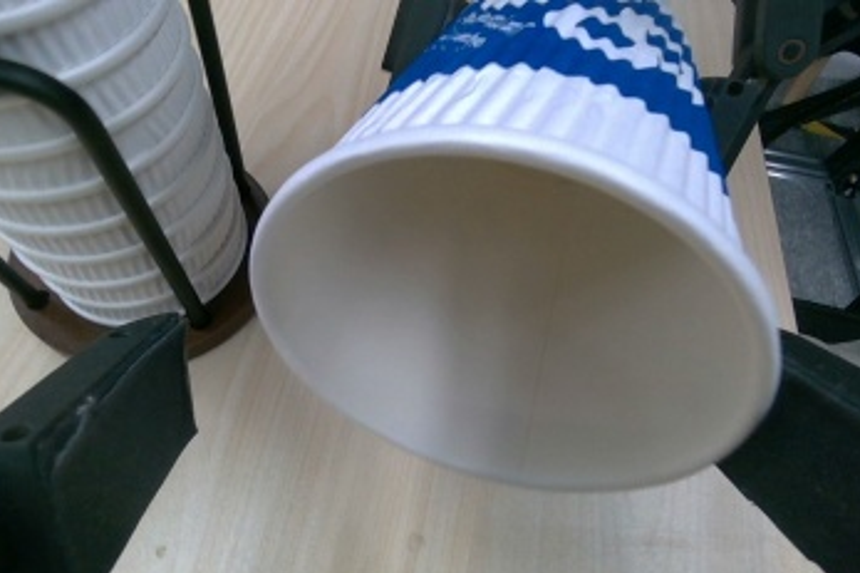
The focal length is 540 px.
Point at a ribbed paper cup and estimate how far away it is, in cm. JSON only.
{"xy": [509, 293], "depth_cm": 11.0}
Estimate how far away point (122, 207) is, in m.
0.14
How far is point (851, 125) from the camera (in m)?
1.25
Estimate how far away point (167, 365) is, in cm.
8.3
